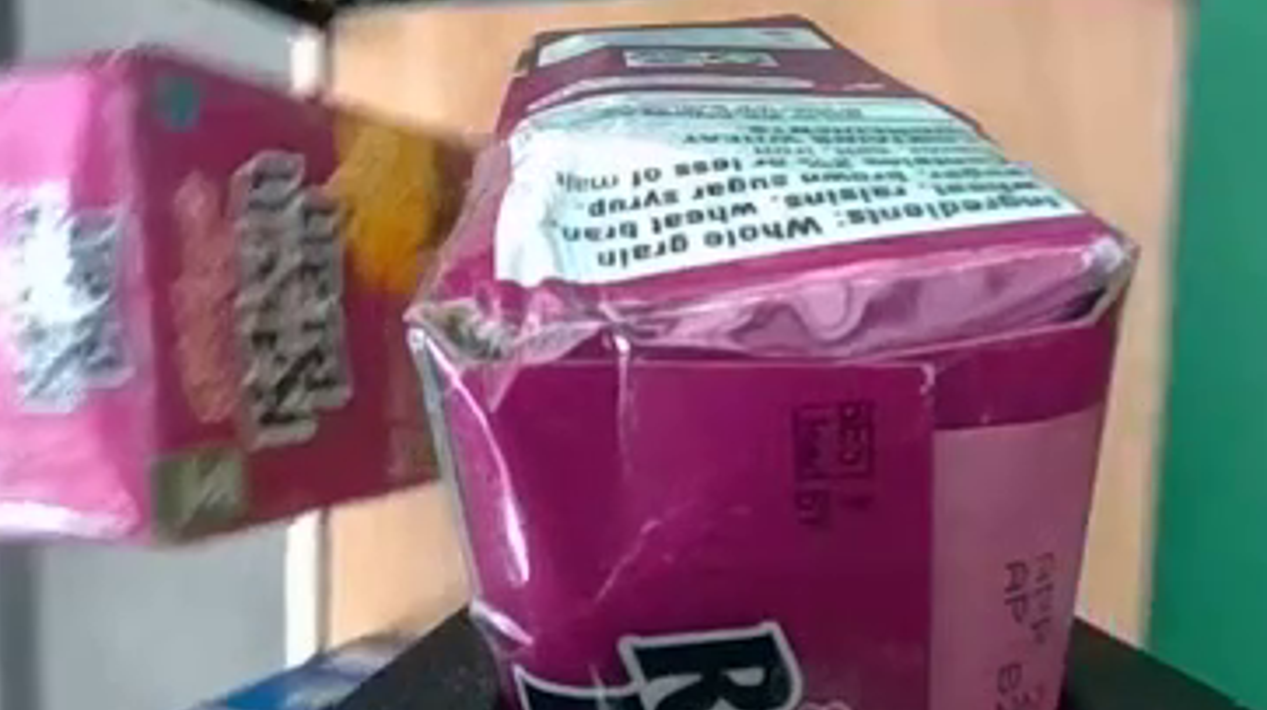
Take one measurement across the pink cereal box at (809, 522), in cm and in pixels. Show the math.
Real span ~ 4.0 cm
Edge pixels: (463, 522), (1086, 522)
Apparent span = 1086 - 463 = 623 px
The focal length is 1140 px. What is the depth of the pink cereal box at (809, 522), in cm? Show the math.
Depth = focal length * real span / apparent span = 1140 * 4.0 / 623 = 7.3 cm
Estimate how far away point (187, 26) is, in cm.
132.9
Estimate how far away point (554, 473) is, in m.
0.068
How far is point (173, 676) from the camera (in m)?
1.423
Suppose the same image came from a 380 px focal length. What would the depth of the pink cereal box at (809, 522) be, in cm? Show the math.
Depth = focal length * real span / apparent span = 380 * 4.0 / 623 = 2.4 cm
